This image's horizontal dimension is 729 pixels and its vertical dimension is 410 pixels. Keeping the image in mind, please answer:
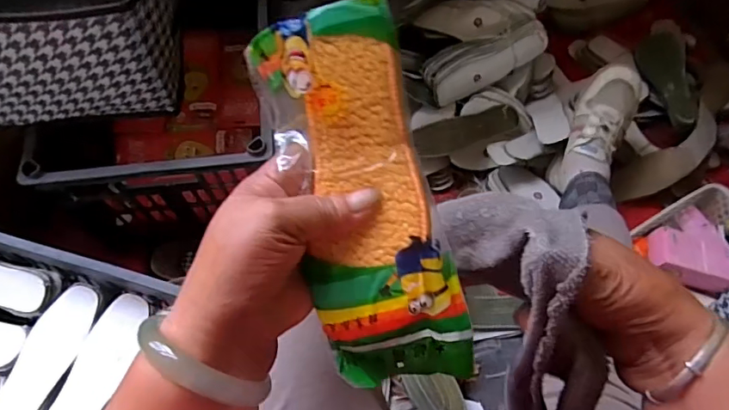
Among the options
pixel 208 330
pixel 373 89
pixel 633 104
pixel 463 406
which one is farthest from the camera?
pixel 633 104

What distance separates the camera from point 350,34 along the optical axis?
0.26 m

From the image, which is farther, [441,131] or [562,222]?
[441,131]

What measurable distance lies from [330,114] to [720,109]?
1.09 metres

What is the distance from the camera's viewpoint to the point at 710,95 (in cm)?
105.3

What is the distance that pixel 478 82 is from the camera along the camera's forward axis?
946mm

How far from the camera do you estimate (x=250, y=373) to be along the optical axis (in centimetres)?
26.0

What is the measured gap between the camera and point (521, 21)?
38.64 inches

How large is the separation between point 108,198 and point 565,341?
26.76 inches

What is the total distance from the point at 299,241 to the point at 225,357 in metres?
0.07

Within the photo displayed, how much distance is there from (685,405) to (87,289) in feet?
2.12

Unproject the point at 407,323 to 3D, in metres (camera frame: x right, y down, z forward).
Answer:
(0.023, 0.065, 0.270)

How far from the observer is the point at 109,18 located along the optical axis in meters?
0.57

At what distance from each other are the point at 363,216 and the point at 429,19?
2.884ft

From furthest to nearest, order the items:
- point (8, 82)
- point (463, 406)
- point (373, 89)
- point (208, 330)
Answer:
point (463, 406), point (8, 82), point (373, 89), point (208, 330)

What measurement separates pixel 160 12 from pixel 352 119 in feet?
1.55

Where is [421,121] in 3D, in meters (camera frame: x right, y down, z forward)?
(0.104, -0.152, 0.931)

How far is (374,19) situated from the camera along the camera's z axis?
26.4cm

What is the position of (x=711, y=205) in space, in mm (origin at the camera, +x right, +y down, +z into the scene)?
(595, 3, 863)

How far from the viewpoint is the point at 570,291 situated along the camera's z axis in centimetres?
24.2

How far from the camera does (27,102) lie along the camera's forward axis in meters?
0.66

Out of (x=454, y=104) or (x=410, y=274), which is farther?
(x=454, y=104)

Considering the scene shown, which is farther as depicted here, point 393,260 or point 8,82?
point 8,82
